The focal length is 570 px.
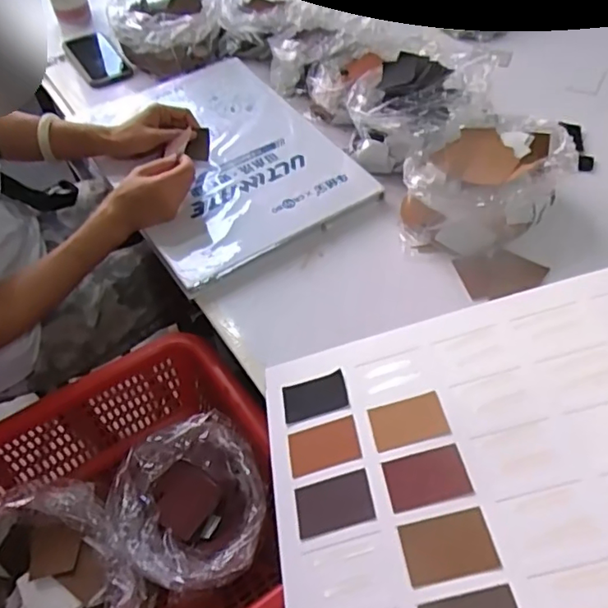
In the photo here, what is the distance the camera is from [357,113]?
77.2 centimetres

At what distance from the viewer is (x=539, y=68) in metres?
0.98

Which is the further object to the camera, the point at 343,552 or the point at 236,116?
the point at 236,116

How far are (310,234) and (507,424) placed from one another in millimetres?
358

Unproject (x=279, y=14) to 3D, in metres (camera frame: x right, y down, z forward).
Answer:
(-0.041, -0.488, 0.954)

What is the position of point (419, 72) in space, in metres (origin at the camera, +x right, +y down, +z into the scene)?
(0.157, -0.314, 0.769)

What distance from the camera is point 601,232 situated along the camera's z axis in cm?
75.4

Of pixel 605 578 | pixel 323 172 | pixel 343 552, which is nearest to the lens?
pixel 605 578

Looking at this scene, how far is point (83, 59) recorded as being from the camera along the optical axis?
1040mm

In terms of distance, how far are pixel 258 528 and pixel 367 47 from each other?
0.75 m

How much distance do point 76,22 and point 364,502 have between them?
3.438ft

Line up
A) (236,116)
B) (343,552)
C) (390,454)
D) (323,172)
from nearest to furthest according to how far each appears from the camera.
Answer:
(343,552)
(390,454)
(323,172)
(236,116)

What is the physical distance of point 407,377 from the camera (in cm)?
56.1

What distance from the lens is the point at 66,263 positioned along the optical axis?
68.2cm

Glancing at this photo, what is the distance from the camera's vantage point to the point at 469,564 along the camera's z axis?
0.42 m

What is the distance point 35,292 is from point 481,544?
1.777 ft

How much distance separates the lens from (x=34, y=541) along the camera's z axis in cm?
65.2

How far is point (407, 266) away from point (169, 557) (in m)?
0.44

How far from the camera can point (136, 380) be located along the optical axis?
0.73m

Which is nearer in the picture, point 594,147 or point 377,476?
point 377,476

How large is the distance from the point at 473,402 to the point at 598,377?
10.9cm

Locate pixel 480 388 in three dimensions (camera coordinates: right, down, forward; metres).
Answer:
(0.164, 0.078, 0.526)

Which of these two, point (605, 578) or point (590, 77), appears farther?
point (590, 77)
